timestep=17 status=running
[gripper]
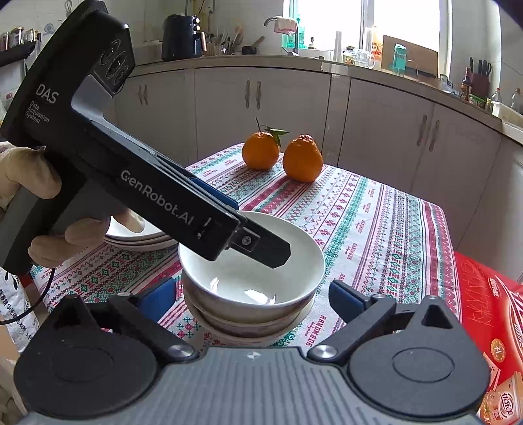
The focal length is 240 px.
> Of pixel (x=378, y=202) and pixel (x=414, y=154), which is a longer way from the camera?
pixel (x=414, y=154)
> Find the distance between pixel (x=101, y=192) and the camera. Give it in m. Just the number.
0.108
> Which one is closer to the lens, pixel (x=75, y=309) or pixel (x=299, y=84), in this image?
pixel (x=75, y=309)
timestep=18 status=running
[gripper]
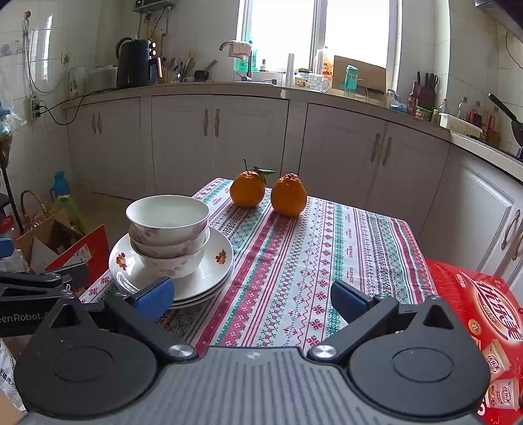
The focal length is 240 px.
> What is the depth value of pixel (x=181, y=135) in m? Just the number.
1.192
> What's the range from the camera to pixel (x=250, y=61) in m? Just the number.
1.237
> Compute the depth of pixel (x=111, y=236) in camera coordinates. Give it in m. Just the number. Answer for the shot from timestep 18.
1.303
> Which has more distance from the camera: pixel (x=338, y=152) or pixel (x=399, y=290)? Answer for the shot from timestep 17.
pixel (x=338, y=152)
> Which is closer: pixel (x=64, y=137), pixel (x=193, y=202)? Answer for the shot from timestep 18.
pixel (x=193, y=202)
